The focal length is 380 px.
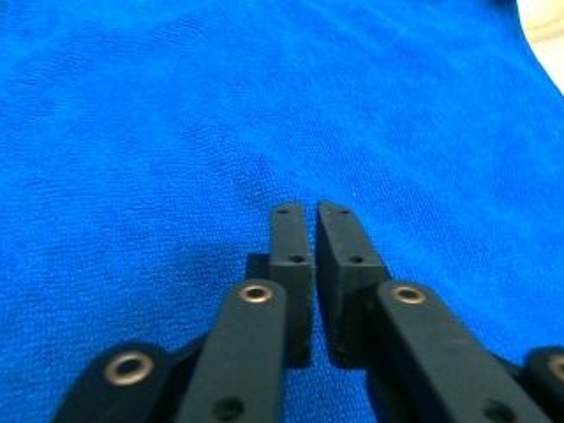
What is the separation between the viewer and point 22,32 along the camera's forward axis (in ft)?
0.534

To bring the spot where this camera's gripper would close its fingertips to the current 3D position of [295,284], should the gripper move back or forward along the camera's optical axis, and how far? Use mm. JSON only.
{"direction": "back", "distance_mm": 35}

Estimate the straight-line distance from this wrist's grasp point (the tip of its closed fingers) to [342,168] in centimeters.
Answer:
6.3

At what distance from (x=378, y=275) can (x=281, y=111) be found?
11.6 cm

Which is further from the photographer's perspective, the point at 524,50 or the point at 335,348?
the point at 524,50

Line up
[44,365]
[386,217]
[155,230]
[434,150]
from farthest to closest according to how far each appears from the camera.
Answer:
1. [434,150]
2. [386,217]
3. [155,230]
4. [44,365]

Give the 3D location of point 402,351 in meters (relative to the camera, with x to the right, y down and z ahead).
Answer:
(0.019, 0.022, 0.061)

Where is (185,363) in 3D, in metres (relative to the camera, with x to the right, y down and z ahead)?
(-0.016, 0.026, 0.064)

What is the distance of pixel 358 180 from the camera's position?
166mm

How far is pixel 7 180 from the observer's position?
0.130m

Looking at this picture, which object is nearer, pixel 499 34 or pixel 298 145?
pixel 298 145

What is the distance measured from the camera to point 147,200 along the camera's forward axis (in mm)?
139

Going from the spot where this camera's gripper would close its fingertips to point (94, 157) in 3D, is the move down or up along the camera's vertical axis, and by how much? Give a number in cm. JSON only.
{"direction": "up", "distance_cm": 2.8}

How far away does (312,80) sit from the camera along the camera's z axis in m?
0.191

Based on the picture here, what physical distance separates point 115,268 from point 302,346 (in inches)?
2.97

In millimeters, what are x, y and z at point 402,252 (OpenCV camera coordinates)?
(47, 16, 151)

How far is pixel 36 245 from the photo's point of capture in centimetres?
12.2

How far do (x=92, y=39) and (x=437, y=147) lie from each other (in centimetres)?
16.7

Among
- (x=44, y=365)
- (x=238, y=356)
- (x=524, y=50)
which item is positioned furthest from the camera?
(x=524, y=50)

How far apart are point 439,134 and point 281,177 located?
88 millimetres

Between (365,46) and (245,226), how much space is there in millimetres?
133

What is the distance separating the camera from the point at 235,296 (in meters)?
0.070

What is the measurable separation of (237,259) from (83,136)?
7.6cm

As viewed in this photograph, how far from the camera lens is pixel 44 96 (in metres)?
0.151

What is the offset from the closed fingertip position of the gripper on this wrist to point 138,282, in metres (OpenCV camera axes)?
(-0.054, 0.016, 0.011)

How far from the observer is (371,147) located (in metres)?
0.177

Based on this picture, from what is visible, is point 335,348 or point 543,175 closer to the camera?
point 335,348
